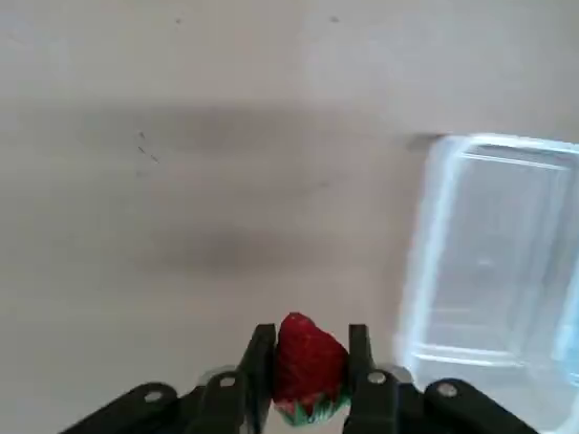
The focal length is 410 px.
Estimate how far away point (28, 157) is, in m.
0.290
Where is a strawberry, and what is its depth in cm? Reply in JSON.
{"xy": [306, 364], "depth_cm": 14.0}
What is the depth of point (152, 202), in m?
0.301
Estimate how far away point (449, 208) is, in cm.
30.4
